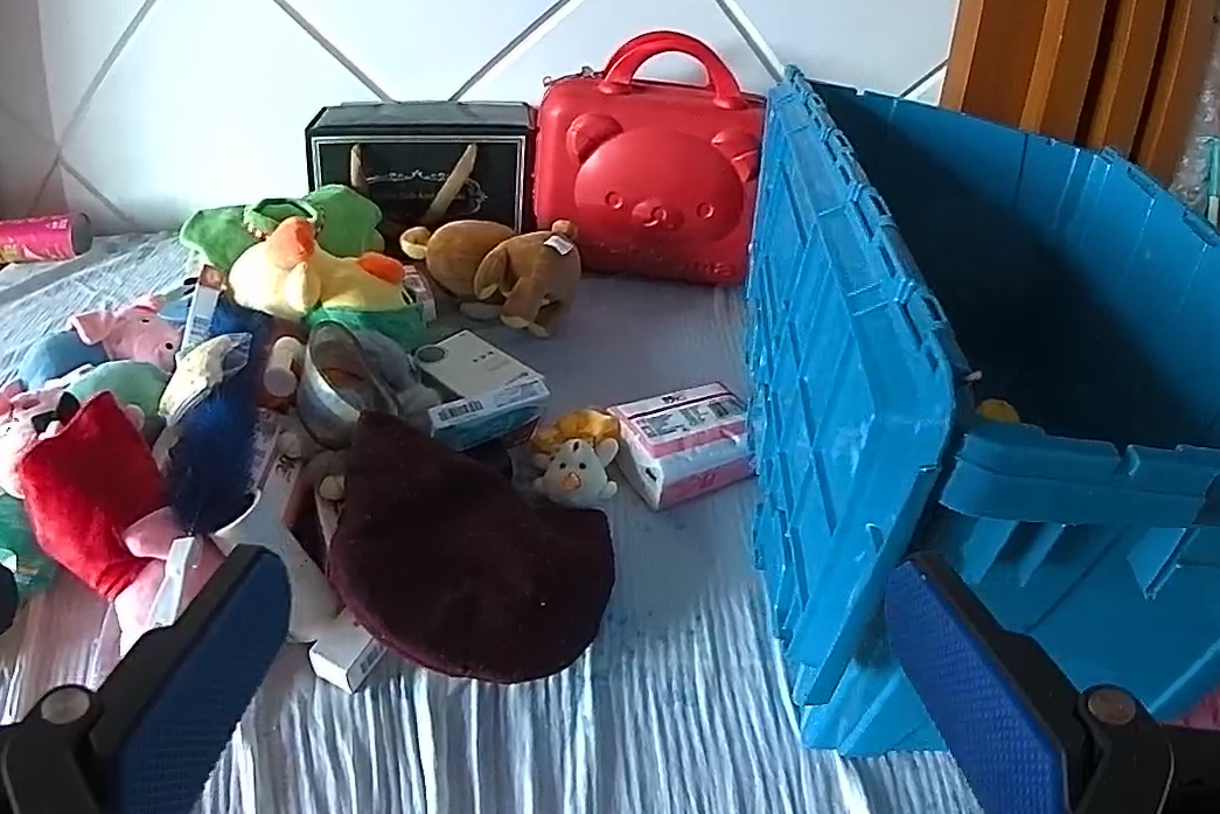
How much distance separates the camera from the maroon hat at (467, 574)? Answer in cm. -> 43.2 cm, roughly.
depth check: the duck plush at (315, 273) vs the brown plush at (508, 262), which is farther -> That would be the brown plush.
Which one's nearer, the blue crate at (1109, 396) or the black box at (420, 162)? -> The blue crate.
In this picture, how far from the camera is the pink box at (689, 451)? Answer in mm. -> About 562 mm from the camera.
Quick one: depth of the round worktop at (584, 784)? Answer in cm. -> Close to 37.3 cm.
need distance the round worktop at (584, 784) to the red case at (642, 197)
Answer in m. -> Just about 0.613 m.
